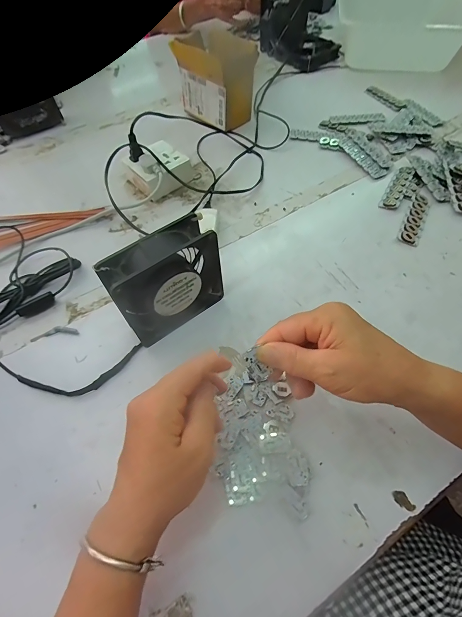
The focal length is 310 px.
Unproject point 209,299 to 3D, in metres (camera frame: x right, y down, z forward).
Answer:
(-0.027, -0.011, 0.397)

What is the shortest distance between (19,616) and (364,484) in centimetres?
30.8

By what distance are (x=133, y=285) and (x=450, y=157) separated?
1.852 feet

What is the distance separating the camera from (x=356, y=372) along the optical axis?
0.712ft

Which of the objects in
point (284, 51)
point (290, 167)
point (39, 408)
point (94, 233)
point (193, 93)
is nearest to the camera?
point (39, 408)

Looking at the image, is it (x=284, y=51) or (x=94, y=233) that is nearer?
(x=94, y=233)

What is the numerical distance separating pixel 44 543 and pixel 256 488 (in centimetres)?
19.3

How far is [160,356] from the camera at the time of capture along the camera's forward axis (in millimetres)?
373

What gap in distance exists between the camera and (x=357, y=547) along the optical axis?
0.866 feet

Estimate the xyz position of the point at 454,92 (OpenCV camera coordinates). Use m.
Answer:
(0.496, -0.477, 0.697)

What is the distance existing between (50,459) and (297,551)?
0.245 metres

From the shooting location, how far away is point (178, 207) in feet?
1.707

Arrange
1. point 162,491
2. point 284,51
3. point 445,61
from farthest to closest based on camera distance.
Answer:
point 284,51
point 445,61
point 162,491

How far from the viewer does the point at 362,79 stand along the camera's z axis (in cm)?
70.9

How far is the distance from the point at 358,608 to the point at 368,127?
2.323ft

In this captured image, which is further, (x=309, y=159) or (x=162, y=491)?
(x=309, y=159)

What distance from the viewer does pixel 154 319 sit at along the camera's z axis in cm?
35.5

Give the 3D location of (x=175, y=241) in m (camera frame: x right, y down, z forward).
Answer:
(-0.057, -0.069, 0.323)

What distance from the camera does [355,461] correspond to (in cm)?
30.0

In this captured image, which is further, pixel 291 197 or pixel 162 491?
pixel 291 197

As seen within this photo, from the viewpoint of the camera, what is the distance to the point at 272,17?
77.6cm

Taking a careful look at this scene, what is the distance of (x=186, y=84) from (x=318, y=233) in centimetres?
42.4

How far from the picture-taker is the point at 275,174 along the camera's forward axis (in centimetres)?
55.4
